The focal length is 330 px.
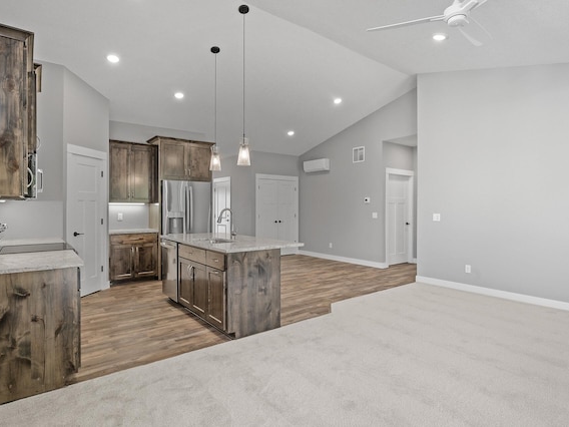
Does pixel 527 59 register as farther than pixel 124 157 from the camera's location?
No

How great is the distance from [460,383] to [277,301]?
1.80m

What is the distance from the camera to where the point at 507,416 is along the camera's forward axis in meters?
1.91

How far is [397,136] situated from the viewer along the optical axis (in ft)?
21.1

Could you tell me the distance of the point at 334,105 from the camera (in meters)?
6.57

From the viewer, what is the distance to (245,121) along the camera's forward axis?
6792 millimetres

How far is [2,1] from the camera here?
11.6 ft

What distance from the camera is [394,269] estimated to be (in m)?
6.70

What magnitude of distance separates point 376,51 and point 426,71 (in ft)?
3.48

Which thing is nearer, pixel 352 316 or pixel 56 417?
pixel 56 417

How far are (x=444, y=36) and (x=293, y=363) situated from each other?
378 centimetres

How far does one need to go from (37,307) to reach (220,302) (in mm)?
1440

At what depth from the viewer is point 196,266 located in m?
3.73

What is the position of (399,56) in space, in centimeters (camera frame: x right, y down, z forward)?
(157, -214, 450)

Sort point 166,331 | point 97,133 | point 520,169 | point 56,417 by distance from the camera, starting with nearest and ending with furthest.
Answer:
point 56,417
point 166,331
point 520,169
point 97,133

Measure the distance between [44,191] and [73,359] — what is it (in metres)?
2.97

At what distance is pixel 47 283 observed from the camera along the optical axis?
2314 mm

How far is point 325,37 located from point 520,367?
14.3ft

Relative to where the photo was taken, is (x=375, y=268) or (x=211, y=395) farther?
(x=375, y=268)

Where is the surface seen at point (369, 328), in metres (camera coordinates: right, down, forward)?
(0.86, 1.16, 3.34)

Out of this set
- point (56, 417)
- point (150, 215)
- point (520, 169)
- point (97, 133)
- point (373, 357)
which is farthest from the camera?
point (150, 215)

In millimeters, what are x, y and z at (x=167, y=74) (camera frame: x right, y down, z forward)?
(-1745, -2081, 5059)

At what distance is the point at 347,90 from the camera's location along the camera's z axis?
240 inches
